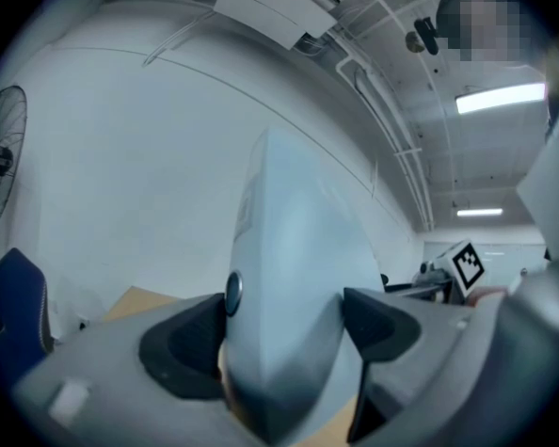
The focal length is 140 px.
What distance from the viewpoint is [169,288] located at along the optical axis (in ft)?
1.948

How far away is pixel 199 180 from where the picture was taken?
70.1 cm

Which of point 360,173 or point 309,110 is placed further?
point 360,173

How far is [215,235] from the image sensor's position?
73.7 cm

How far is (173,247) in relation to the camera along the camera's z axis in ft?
2.041

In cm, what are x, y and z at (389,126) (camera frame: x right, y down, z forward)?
(129.3, -115.3, 123.4)

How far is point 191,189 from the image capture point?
2.225 feet

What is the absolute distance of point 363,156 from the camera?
1683 mm

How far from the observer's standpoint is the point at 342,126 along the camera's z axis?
146.6cm

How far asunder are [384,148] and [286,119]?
2.429m

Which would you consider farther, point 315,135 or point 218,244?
point 315,135

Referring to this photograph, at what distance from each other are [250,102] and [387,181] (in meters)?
2.490

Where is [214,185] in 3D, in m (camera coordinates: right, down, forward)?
(-0.365, -0.211, 0.741)

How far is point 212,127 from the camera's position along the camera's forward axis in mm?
731

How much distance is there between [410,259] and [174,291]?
4985 mm

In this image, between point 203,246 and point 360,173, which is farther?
point 360,173

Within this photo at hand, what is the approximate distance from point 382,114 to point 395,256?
7.954ft
